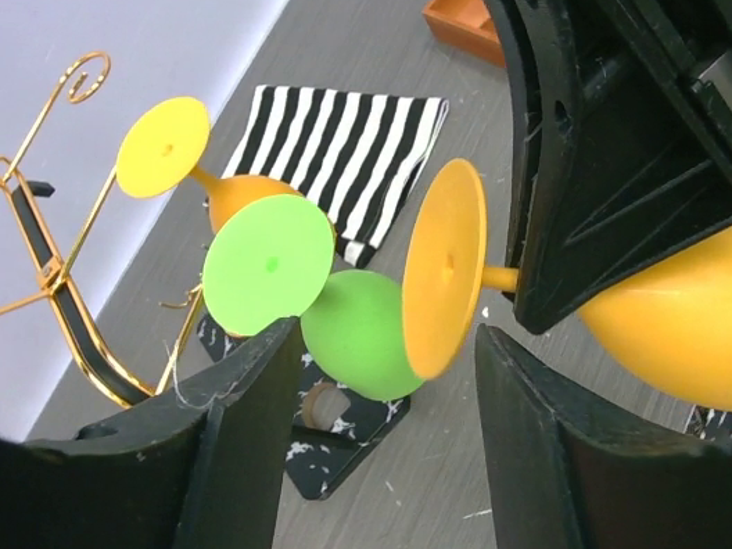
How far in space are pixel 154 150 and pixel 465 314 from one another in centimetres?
27.2

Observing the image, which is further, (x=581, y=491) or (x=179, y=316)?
(x=179, y=316)

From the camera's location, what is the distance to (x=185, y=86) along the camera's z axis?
79.2 centimetres

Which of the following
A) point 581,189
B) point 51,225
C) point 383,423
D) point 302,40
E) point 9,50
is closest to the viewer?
point 581,189

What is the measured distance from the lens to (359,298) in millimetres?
327

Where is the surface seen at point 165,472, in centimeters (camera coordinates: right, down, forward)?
(-2.3, 2.3, 6.3)

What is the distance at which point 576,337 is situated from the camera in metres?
0.47

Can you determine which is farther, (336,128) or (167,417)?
(336,128)

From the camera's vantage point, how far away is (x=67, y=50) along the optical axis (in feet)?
2.18

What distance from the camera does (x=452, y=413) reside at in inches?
19.58

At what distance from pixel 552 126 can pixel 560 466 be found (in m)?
0.10

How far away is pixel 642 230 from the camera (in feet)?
0.55

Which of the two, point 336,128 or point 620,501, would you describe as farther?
point 336,128

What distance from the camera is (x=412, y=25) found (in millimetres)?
697

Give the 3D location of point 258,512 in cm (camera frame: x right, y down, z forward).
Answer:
(-2.1, 4.7, 10.8)

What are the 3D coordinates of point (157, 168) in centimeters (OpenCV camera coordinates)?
(-13.3, -6.8, 35.2)

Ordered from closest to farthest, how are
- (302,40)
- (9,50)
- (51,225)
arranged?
(9,50) < (51,225) < (302,40)

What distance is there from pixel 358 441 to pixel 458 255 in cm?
37.1

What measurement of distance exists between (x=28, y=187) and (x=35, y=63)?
303 millimetres

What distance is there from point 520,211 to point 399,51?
0.57 m

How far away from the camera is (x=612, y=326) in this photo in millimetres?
189

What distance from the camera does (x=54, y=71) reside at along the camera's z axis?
2.169 ft

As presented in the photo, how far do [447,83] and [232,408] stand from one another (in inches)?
24.10
